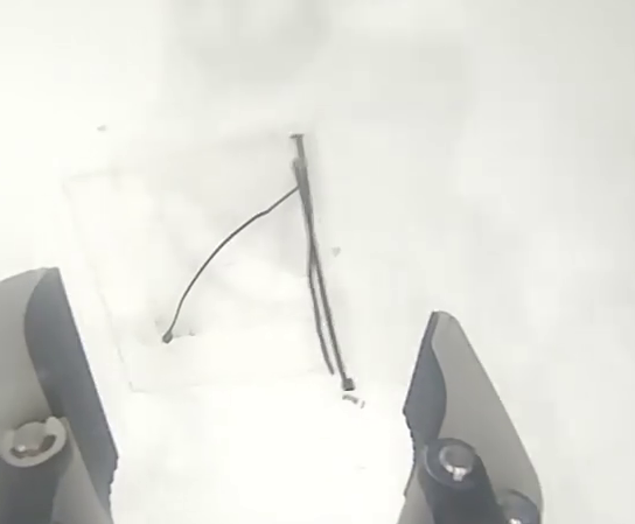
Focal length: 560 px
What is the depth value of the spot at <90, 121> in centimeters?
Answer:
22.7 centimetres
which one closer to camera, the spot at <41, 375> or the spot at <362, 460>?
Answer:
the spot at <41, 375>
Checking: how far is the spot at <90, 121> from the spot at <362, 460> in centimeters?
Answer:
20.5 centimetres
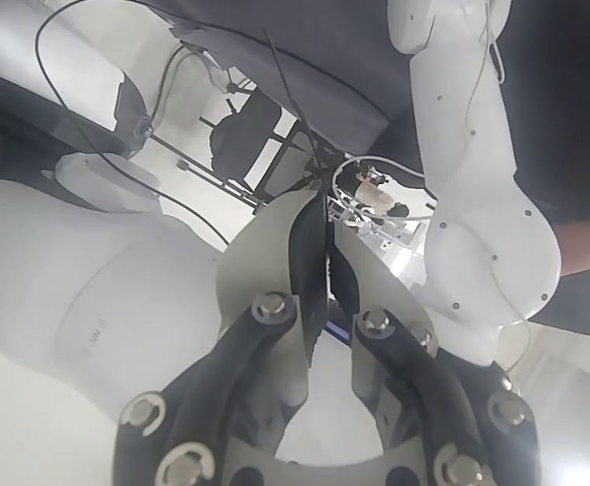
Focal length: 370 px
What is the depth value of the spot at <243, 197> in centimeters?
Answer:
180.6 centimetres
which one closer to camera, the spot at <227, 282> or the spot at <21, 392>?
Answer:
the spot at <227, 282>
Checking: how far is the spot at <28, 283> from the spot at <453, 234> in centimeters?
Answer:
41.1 centimetres
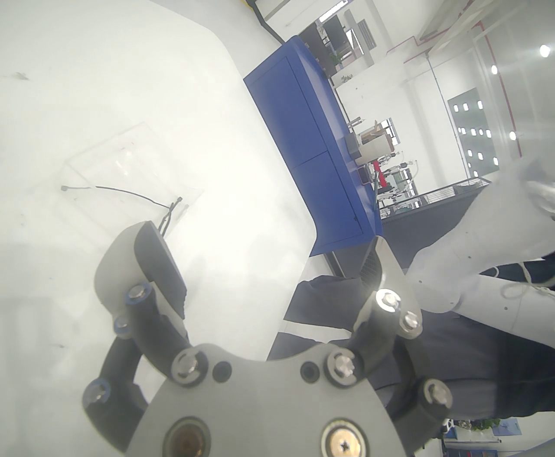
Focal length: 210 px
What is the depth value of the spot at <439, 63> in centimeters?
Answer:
471.4 centimetres
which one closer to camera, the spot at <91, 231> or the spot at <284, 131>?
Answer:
the spot at <91, 231>
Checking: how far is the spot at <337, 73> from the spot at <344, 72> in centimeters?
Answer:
17.9 centimetres
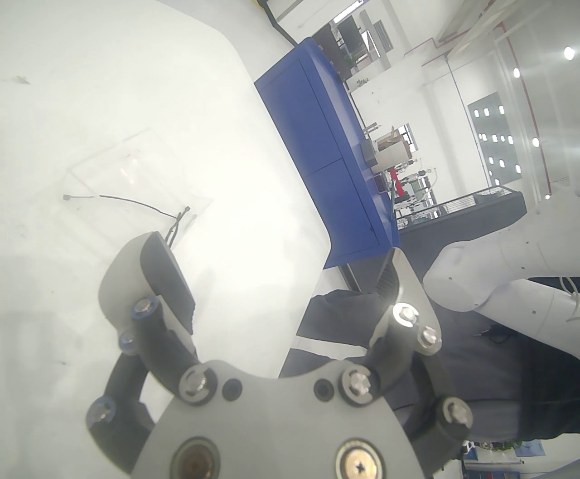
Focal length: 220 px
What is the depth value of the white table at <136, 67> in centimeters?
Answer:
26.1 centimetres
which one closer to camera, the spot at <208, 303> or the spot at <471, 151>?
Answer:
the spot at <208, 303>
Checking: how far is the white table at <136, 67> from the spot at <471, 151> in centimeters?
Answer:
708.0 centimetres
